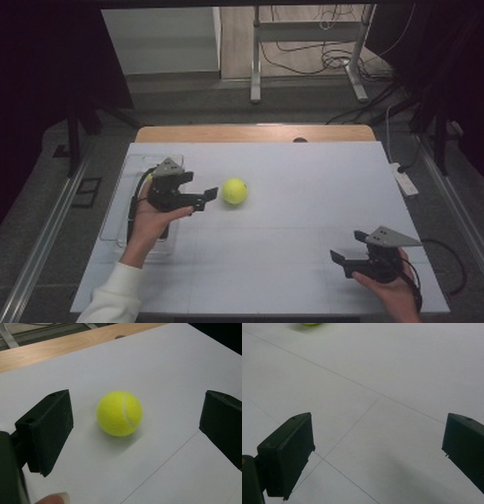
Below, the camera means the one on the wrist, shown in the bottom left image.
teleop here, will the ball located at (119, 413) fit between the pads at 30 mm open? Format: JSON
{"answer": false}
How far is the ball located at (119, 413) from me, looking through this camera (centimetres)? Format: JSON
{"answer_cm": 21.1}
